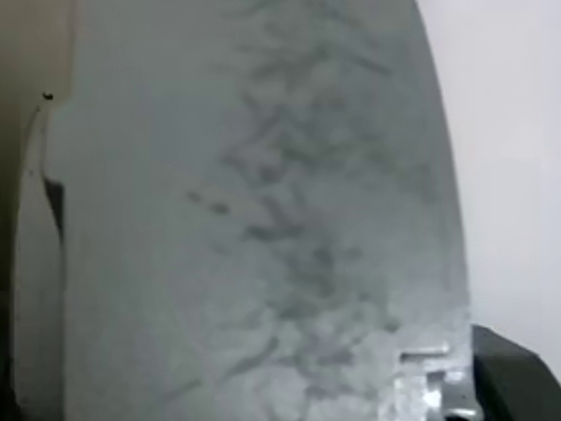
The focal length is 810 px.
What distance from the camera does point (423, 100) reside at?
70mm

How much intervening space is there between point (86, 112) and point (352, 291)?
1.03 inches

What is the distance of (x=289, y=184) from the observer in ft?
0.216

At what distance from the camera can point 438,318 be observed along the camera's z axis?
64mm

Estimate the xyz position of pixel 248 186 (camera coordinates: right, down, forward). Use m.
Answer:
(-0.003, -0.002, 0.065)

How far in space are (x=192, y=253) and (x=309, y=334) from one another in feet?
0.036

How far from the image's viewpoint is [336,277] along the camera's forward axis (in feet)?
0.209

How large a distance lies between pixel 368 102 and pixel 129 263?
2.5 cm

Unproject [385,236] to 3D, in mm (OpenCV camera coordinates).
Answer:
(8, 2, 66)

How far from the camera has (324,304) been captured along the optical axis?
6.3cm

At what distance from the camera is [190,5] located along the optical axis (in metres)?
0.073

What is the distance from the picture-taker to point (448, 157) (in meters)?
0.069

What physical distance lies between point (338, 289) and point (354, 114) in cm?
1.5

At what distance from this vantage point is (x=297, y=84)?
0.070 metres

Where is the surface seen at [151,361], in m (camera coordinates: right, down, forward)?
(-0.010, 0.011, 0.059)

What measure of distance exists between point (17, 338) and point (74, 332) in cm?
1.0

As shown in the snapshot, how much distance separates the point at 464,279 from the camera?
2.58 inches
